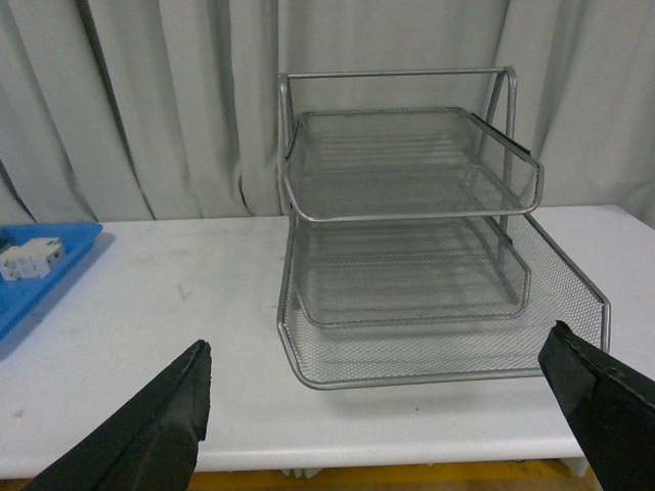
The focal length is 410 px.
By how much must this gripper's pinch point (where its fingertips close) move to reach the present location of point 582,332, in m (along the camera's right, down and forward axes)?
(0.199, 0.045, 0.228)

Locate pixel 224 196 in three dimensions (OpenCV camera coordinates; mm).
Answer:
(-178, -92, 701)

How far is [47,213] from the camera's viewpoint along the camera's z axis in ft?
2.364

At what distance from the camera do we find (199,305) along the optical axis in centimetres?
54.0

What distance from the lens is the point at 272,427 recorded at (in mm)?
384

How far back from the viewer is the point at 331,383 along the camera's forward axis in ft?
0.986

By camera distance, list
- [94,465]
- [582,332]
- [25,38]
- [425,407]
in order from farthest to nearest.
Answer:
[25,38] > [425,407] > [582,332] > [94,465]

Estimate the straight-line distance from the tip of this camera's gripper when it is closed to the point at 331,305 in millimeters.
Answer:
436

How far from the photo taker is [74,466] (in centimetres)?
6.2

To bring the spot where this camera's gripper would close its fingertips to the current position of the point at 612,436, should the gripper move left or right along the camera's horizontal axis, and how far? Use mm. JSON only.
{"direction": "right", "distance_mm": 48}

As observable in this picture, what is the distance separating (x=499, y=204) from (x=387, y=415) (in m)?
0.258

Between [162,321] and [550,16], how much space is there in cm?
65.2

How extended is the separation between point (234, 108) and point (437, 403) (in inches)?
19.75

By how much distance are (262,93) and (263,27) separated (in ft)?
0.288

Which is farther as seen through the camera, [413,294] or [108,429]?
[413,294]

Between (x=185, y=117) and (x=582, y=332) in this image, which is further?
(x=185, y=117)

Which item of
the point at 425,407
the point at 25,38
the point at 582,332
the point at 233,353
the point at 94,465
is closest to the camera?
the point at 94,465

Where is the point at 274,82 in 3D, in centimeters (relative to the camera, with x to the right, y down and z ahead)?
(-7.9, -25.1, 60.5)

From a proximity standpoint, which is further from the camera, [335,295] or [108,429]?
[335,295]

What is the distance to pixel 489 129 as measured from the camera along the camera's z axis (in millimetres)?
543

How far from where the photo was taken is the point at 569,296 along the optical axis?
0.350 m

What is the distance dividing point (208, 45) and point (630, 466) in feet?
2.066

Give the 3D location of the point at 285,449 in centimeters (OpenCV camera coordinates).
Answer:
(-3.9, 17.9, 36.4)

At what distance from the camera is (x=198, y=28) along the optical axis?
549mm

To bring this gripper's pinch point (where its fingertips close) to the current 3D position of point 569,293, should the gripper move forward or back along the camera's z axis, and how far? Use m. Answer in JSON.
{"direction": "forward", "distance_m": 0.250}

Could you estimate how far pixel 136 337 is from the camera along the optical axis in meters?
0.492

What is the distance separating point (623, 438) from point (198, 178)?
0.680m
